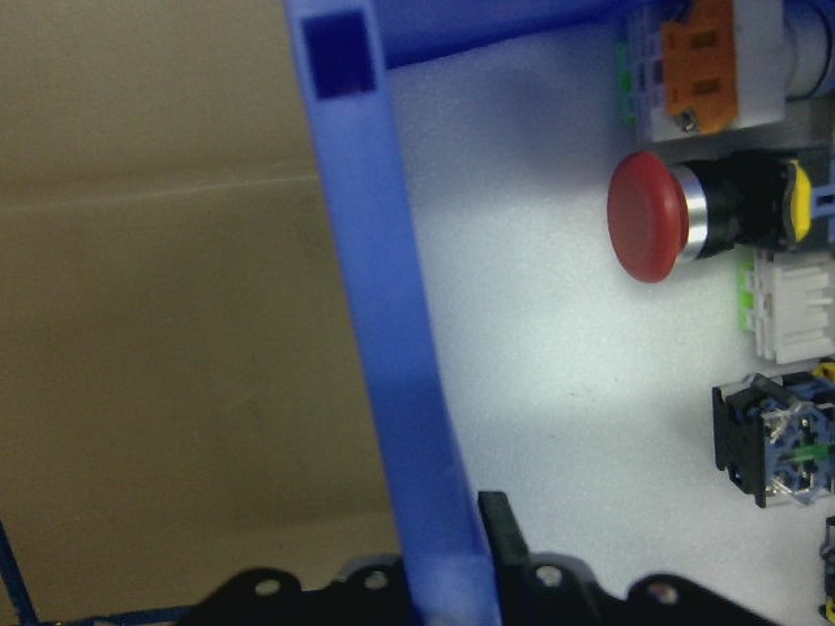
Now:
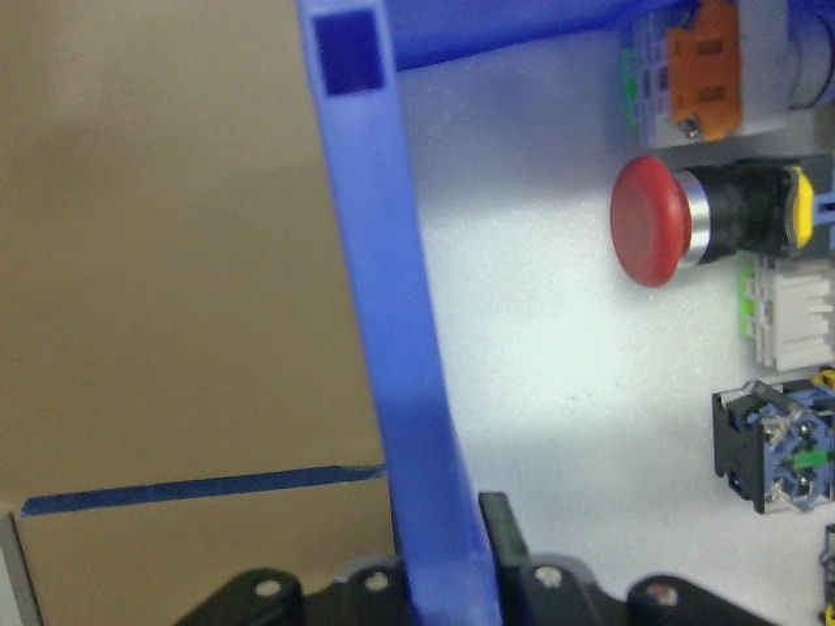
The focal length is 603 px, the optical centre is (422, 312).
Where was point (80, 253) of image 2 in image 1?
out of view
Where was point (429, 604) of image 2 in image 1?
moved
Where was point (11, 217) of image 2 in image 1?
out of view
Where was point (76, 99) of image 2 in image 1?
out of view
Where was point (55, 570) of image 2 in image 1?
out of view
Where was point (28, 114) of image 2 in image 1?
out of view
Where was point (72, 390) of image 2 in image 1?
out of view
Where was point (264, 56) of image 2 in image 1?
out of view
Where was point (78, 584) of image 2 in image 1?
out of view
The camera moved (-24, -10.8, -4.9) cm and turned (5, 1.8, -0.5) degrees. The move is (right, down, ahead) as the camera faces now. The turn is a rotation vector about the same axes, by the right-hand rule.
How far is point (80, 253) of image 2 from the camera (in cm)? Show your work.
Same point in image 1: out of view, so can't triangulate
Depth: about 27.3 cm
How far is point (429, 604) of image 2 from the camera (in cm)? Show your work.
Same point in image 1: it moved, so can't triangulate
Depth: about 10.8 cm
